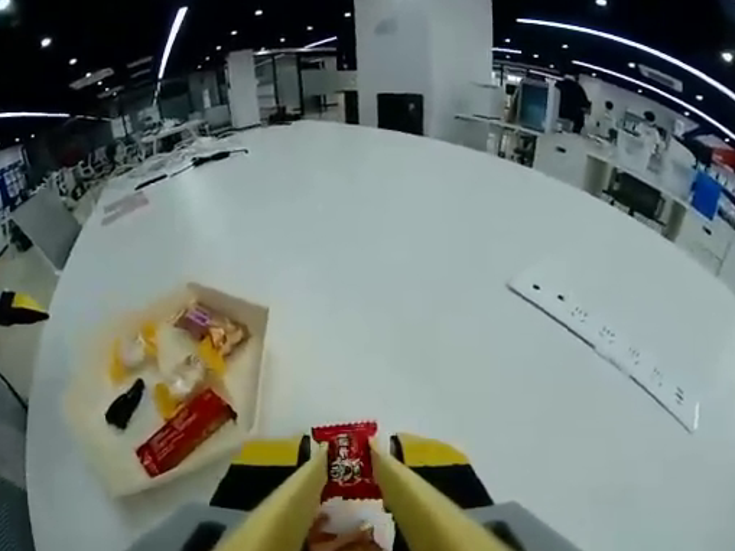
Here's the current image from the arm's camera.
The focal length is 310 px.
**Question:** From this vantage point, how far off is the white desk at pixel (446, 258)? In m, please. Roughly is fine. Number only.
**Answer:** 0.37

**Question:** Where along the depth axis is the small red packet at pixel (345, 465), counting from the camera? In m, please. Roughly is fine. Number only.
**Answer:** 0.10

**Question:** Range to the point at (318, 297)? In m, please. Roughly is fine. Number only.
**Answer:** 0.31

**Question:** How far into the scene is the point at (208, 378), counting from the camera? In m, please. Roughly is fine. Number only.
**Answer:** 0.20

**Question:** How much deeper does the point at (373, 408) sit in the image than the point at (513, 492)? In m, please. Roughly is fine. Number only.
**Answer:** 0.06

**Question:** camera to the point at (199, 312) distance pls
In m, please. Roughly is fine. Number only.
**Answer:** 0.25

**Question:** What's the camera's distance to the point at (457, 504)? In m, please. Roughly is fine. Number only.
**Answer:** 0.06

